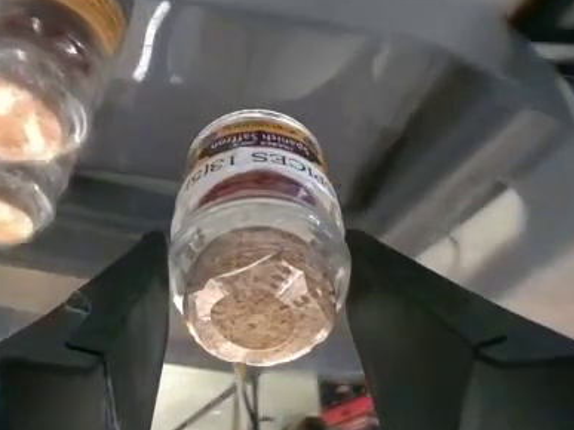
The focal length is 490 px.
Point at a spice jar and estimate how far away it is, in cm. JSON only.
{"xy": [260, 260], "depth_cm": 8.5}
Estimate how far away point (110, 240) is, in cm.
25.5
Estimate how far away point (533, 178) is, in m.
0.198
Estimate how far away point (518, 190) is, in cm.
20.2
